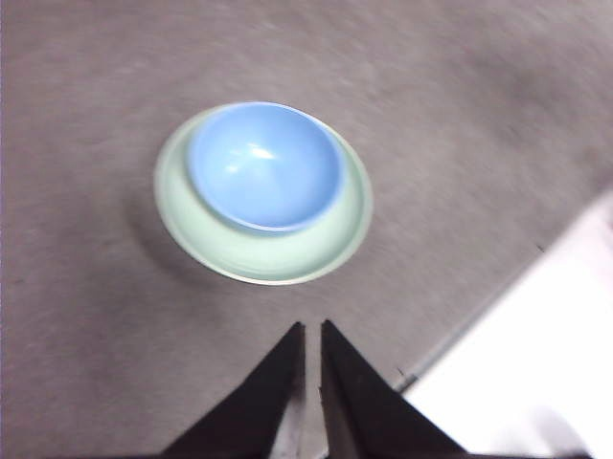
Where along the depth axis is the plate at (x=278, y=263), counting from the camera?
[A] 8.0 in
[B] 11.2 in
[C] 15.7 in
C
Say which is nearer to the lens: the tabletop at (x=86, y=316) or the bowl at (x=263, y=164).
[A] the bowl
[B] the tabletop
B
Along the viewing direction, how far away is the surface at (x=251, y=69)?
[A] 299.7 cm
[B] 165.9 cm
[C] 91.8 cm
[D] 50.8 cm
D
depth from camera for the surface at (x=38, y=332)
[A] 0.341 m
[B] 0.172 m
A
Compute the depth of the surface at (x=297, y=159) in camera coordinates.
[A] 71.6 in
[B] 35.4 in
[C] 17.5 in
C
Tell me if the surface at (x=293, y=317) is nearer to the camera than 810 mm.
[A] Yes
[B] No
A
